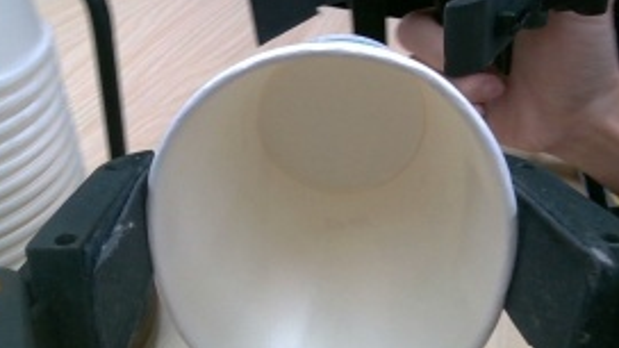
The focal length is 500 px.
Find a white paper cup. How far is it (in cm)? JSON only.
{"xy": [331, 196], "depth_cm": 14.2}
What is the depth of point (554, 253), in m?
0.07
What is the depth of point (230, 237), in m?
0.11
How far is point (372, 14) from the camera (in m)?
0.23
